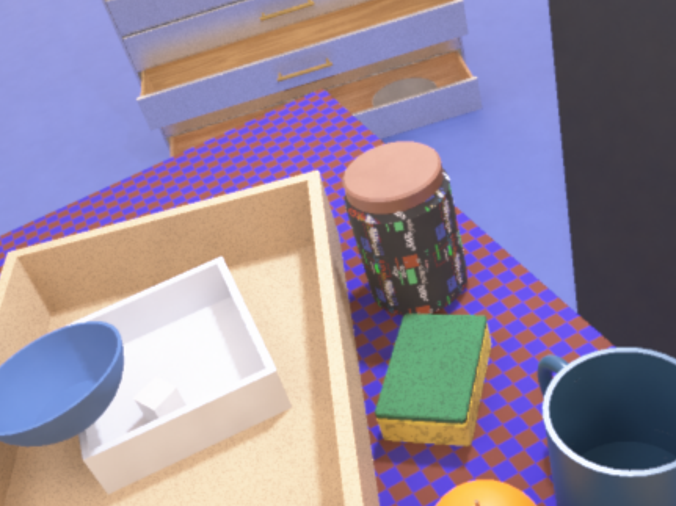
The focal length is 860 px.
What's the depth of pixel (101,307) in this frame? Tell me briefly. That's 81.9 cm.
What's the depth of pixel (449,245) in this frame? Tell me briefly. That's 67.1 cm.
What's the depth of the jar at pixel (405,227) in this frame? Tell me briefly. That's 64.1 cm.
What's the depth of the mug at pixel (629,433) in this frame? Tell me briefly. That's 55.5 cm.
What's the depth of the cube at pixel (159,400) in this frame? Tell me briefly. That's 66.1 cm.
What's the depth of pixel (330,466) in this frame? Tell me briefly. That's 60.8 cm.
